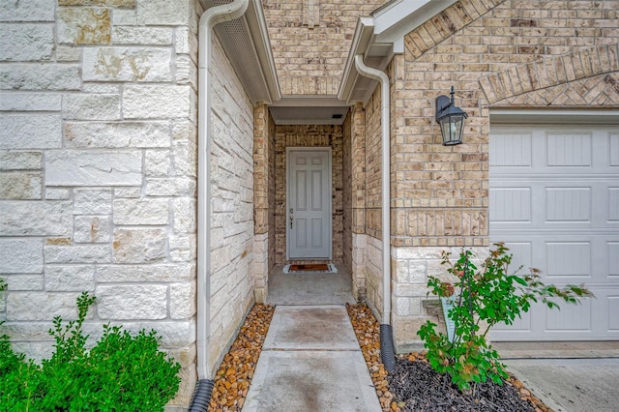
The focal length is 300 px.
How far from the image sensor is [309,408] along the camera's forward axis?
5.94ft

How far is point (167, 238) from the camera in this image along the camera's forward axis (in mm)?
1658

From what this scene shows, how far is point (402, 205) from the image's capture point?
2398 millimetres

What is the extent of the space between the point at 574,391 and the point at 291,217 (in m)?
4.25

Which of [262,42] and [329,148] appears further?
[329,148]

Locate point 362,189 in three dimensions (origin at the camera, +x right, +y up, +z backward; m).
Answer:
(0.66, 0.21, -3.70)

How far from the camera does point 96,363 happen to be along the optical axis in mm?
1291

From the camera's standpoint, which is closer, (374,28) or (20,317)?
(20,317)

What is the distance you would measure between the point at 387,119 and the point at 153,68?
1799 millimetres

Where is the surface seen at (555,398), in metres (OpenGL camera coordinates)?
(1.62, -1.27, -1.95)

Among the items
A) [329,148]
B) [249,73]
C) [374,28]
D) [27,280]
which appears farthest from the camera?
[329,148]

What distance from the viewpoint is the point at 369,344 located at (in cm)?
259

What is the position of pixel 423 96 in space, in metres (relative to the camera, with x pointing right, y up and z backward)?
(0.93, 0.90, -2.41)

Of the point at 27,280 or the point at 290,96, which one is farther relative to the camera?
the point at 290,96

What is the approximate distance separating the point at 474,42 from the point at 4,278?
11.7ft

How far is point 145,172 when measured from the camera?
165cm

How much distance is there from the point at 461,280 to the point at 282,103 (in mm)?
3160

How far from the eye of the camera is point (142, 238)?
165cm

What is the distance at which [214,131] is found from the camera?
81.5 inches

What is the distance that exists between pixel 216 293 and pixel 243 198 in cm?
118

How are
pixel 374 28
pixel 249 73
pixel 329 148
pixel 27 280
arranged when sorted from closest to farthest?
1. pixel 27 280
2. pixel 374 28
3. pixel 249 73
4. pixel 329 148

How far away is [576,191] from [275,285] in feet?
11.4

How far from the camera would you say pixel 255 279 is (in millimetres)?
3662
